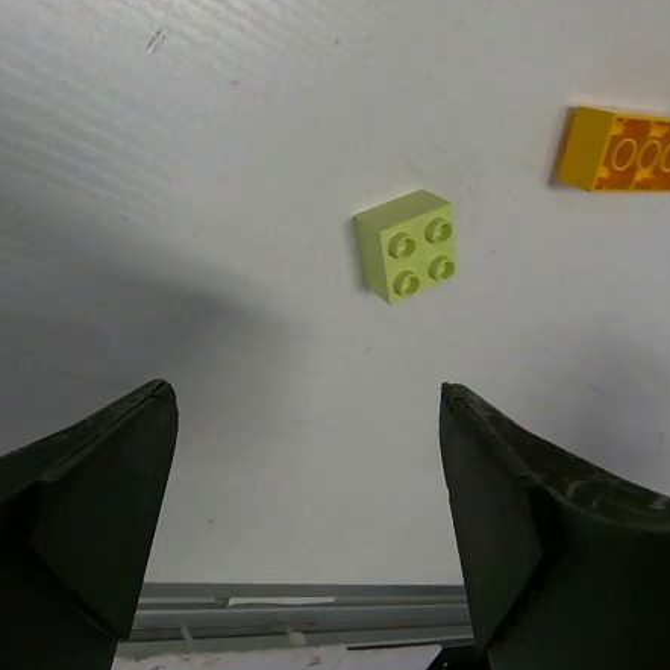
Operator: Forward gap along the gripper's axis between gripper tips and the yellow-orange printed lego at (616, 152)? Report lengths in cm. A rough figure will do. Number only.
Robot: 13
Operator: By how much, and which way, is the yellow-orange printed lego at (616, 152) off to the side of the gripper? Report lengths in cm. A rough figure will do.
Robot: right 12
